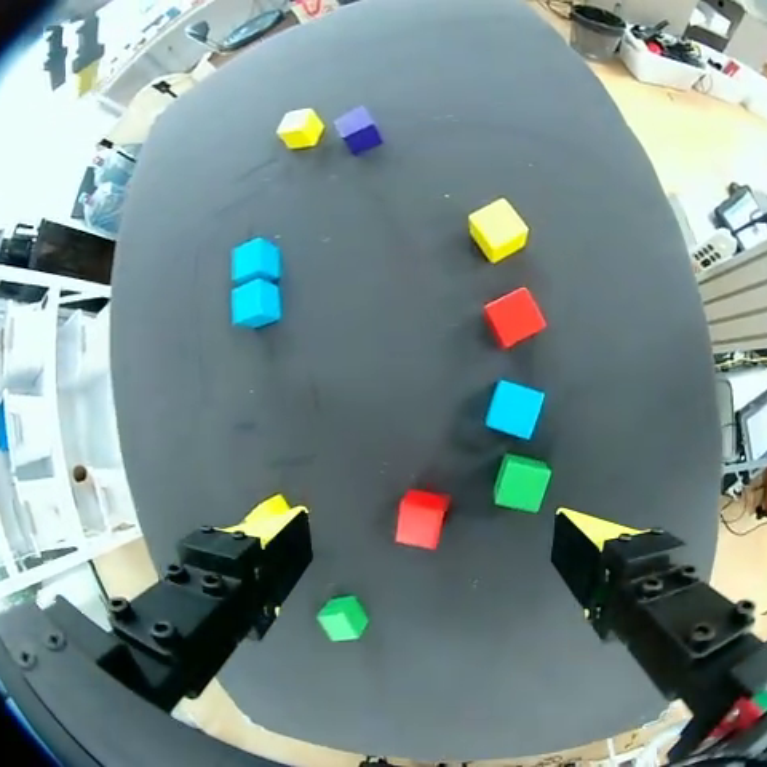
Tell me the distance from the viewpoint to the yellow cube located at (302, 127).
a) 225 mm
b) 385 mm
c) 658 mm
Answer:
a
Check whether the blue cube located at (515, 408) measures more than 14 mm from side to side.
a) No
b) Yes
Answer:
b
